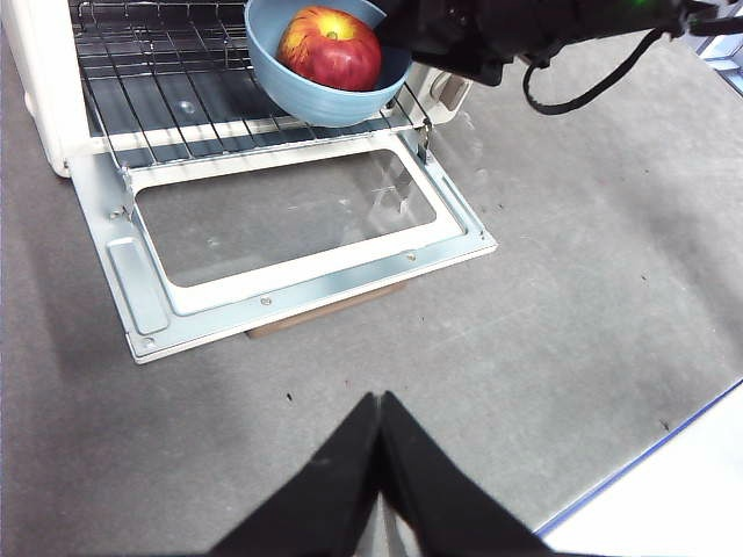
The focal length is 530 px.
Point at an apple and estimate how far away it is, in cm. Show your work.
Pixel: (329, 46)
Opposite edges: (285, 32), (379, 63)
Apparent size = sqrt((379 - 285)^2 + (63 - 32)^2) = 99 px
Real size: about 6.8 cm
Depth = focal length * real size / apparent size = 530 * 6.8 / 99 = 36.4 cm
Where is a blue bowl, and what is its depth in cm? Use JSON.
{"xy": [320, 105], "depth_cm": 36.2}
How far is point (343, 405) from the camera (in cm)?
37.5
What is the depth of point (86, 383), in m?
0.330
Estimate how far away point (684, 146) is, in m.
0.740
